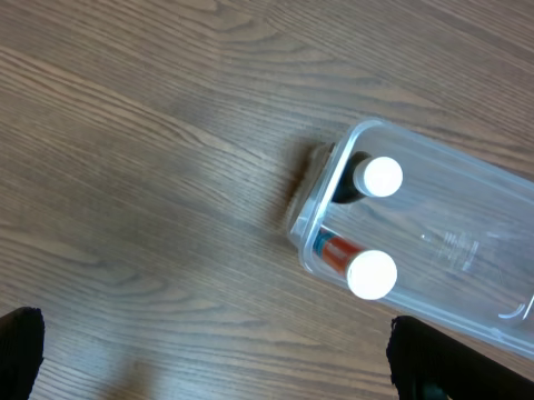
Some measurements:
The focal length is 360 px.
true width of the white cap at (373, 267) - 0.033 meters.
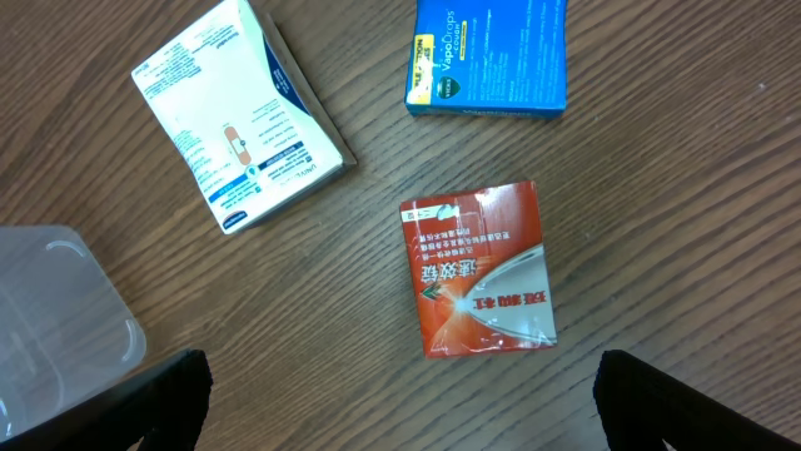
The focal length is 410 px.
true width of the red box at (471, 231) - 0.069 meters.
